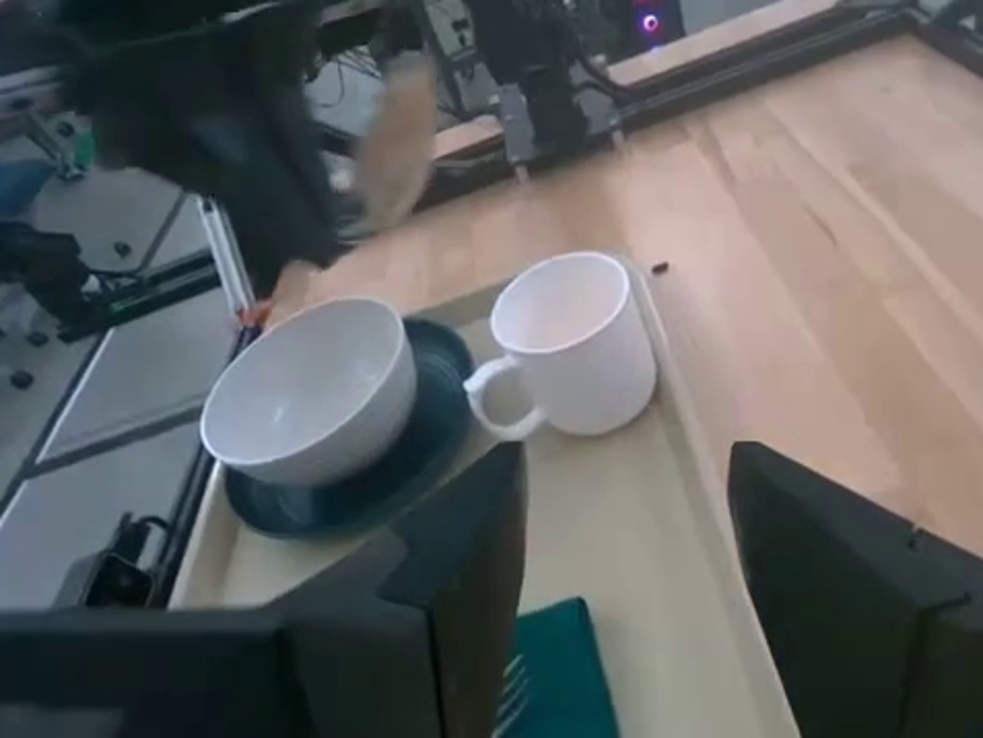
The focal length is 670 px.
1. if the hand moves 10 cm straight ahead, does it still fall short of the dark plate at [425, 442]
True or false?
true
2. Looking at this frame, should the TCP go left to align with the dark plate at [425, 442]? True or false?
true
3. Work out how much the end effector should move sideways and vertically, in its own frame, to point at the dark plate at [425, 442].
left: 10.8 cm, then down: 15.5 cm
